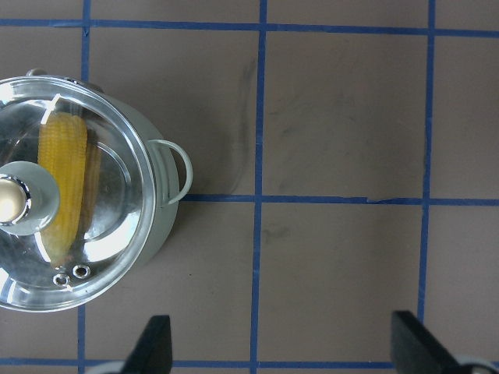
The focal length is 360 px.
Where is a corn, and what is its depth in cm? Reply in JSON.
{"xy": [63, 135], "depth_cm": 40.2}
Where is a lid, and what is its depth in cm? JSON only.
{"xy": [79, 198], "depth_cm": 40.2}
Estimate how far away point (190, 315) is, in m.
0.507
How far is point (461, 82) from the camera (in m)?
0.502
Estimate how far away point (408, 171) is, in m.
0.506
